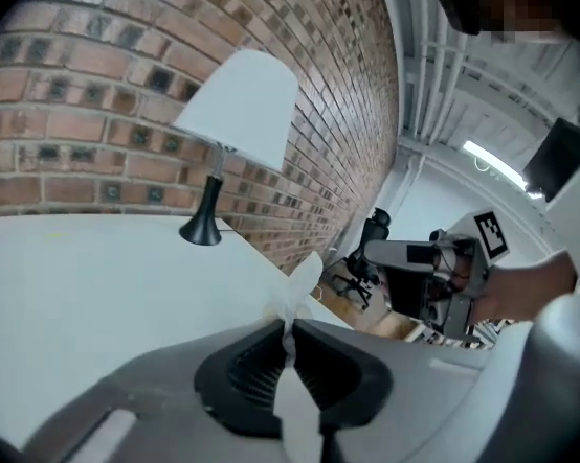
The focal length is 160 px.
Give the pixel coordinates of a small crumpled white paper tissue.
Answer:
(302, 279)

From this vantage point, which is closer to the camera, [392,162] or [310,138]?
[310,138]

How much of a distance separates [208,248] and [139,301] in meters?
0.177

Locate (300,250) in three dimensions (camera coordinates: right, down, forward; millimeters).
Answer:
(81, 138, 1147)

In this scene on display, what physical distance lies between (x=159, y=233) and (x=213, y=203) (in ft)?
0.417

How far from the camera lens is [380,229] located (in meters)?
1.697

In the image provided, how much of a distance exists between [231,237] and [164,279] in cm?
21.9

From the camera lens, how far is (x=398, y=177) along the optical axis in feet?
8.597

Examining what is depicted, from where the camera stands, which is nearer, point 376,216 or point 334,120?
point 334,120

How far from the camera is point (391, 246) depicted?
15.8 centimetres

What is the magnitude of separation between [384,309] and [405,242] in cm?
256.5

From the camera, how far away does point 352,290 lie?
2.185 meters

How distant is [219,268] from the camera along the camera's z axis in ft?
0.867

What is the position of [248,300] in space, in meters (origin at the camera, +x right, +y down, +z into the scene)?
(-0.064, 0.107, 0.228)

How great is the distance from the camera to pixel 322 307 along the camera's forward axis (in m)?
0.291

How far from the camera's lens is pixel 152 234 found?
0.811 ft

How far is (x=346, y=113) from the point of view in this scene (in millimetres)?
712

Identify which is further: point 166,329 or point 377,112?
point 377,112
